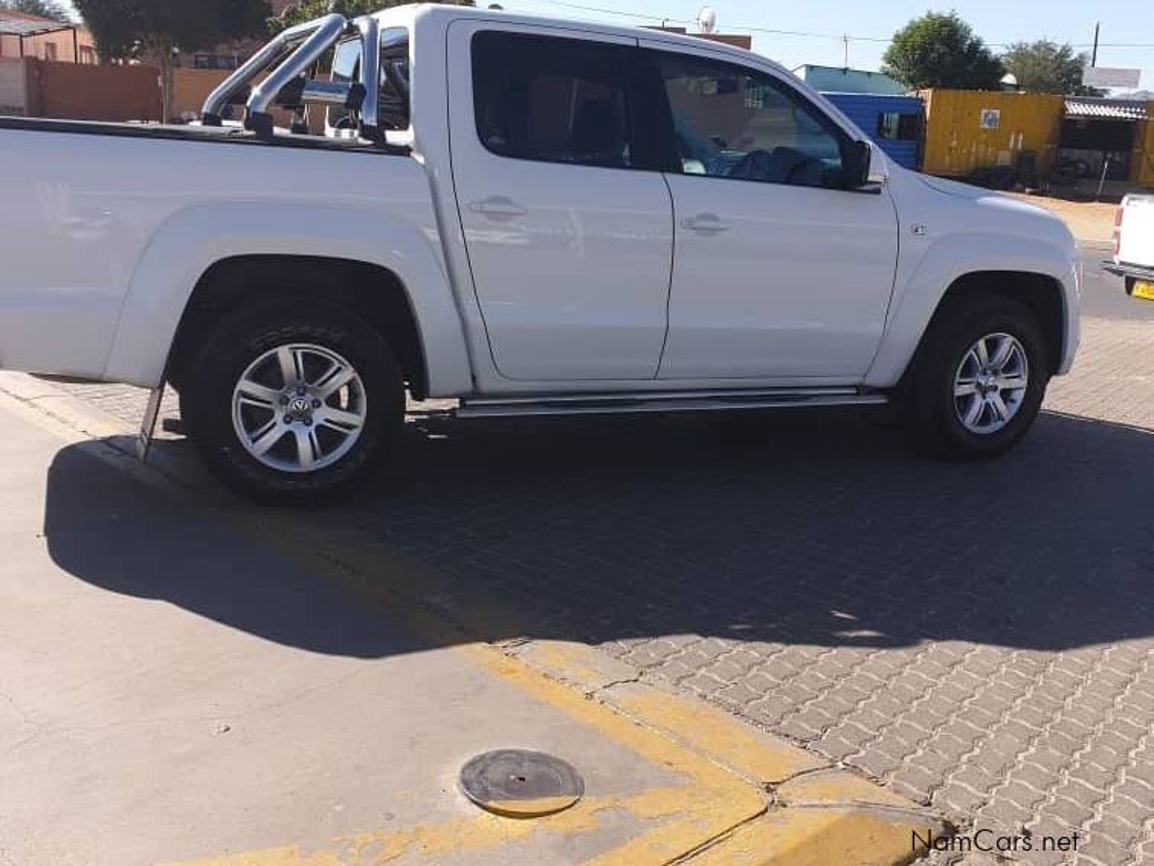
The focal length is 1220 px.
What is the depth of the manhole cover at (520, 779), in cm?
324.6
